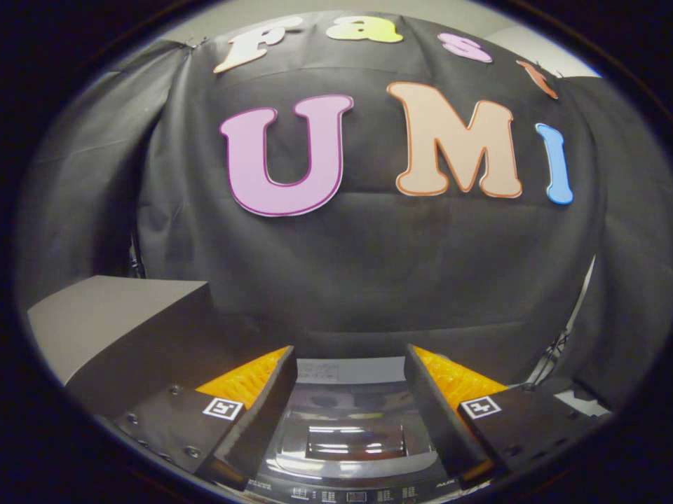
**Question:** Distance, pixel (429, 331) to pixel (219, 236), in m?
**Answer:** About 0.584 m, straight-line.

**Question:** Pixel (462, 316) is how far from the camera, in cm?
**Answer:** 49.5 cm.

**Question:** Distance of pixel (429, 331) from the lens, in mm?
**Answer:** Roughly 514 mm from the viewpoint.

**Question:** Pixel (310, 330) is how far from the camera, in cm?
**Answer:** About 54.4 cm from the camera.

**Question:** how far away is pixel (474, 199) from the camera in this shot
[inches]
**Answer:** 16.3 in.

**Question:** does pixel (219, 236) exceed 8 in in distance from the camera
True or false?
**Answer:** True.

